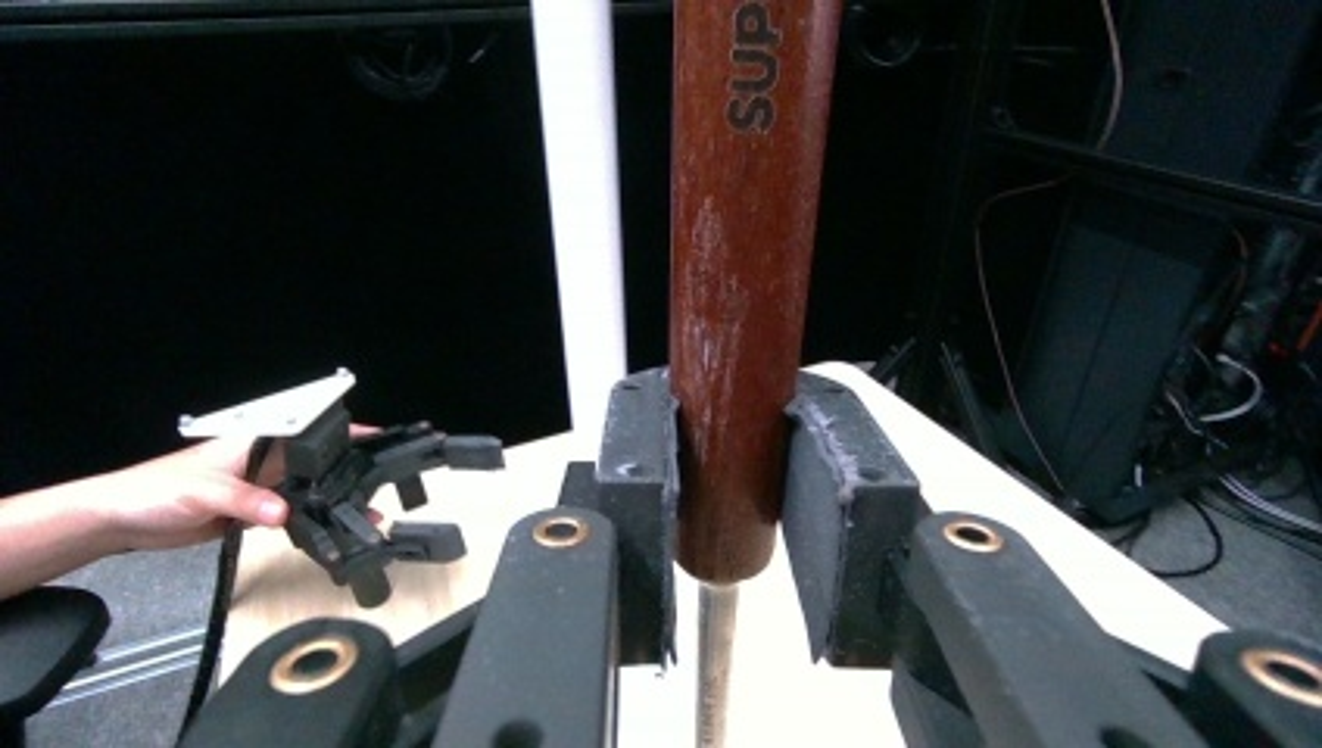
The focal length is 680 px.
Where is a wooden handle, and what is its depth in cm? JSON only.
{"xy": [756, 48], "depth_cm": 6.8}
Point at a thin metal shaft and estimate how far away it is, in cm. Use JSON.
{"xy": [718, 596], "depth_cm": 10.4}
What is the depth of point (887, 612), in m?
0.07
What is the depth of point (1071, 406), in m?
1.30
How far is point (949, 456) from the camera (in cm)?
58.9
